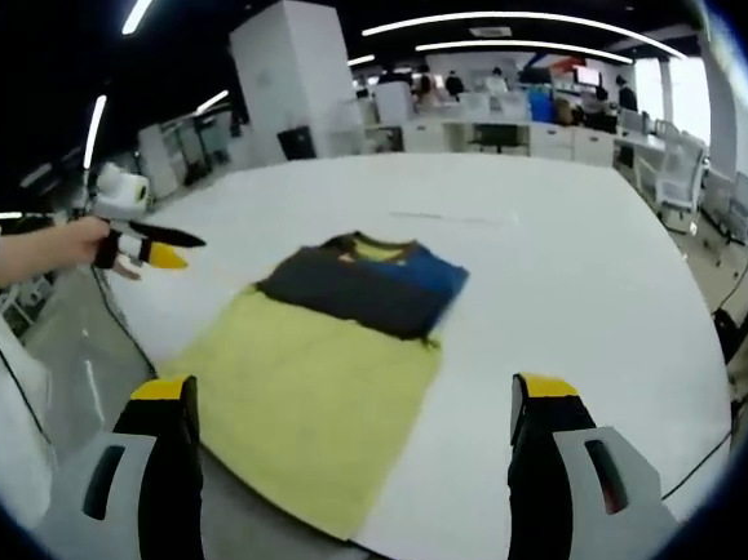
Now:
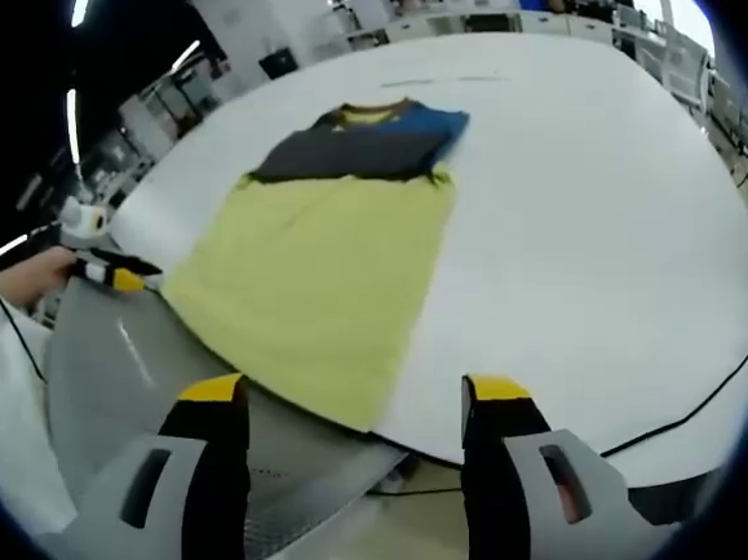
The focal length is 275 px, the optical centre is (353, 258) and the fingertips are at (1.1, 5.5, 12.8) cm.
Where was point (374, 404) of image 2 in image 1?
[353, 519]
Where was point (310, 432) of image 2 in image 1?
[293, 539]
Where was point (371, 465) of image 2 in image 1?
out of view
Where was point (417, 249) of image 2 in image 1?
[403, 410]
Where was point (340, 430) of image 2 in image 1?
[321, 537]
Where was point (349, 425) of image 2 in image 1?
[331, 533]
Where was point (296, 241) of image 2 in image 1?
[298, 377]
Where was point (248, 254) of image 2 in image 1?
[251, 374]
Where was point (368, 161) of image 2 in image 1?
[372, 313]
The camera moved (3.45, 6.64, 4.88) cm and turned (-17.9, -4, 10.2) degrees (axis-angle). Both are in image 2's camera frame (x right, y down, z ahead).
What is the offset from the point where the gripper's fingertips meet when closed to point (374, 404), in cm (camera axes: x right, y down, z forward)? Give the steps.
In image 1: (353, 519)
Lens distortion: too large to triangulate
Depth ≈ 15.9 cm
Right of the camera ≈ 1.4 cm
Down from the camera ≈ 9.4 cm
From the fingertips = (right, down, depth) − fingertips = (1.4, 9.4, 15.9) − (1.1, 5.5, 12.8) = (0.3, 3.9, 3.1) cm
Between the fingers? no
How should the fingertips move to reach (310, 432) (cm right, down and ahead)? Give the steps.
In image 1: (293, 539)
Lens distortion: too large to triangulate
Depth ≈ 16.5 cm
Right of the camera ≈ -3.0 cm
Down from the camera ≈ 12.4 cm
From the fingertips = (right, down, depth) − fingertips = (-3.0, 12.4, 16.5) − (1.1, 5.5, 12.8) = (-4.1, 6.9, 3.7) cm
Between the fingers? no
